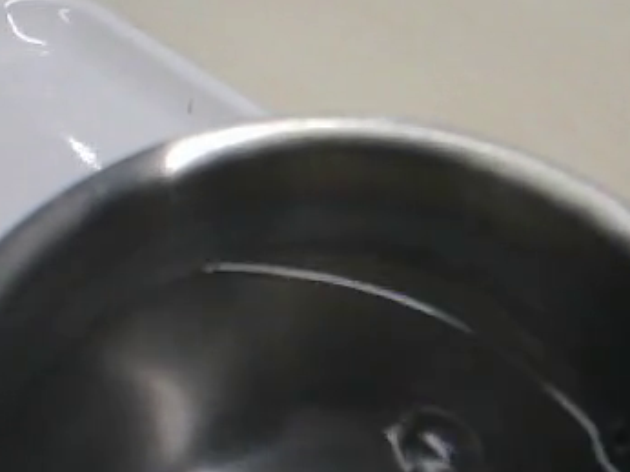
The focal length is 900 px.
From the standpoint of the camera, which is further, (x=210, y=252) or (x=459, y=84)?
(x=459, y=84)

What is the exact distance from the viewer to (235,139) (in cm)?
9.5

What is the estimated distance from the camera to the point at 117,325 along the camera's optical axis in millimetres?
101

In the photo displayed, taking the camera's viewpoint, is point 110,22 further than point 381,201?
Yes

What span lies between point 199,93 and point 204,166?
0.639 ft

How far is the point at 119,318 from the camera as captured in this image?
3.96 inches

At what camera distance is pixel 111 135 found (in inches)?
10.74

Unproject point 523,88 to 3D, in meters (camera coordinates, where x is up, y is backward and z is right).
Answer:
(0.052, -0.319, 0.073)

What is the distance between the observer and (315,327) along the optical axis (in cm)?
11.3

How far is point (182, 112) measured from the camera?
0.926 ft

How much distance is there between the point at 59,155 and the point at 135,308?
0.566 feet

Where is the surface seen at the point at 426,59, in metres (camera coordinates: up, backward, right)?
(0.064, -0.327, 0.041)

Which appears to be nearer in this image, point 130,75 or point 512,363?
point 512,363

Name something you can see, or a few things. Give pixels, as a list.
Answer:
- cup (343, 425)

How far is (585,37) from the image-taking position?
350mm

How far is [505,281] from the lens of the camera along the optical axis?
0.099m

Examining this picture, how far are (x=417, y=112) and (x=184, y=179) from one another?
215 mm
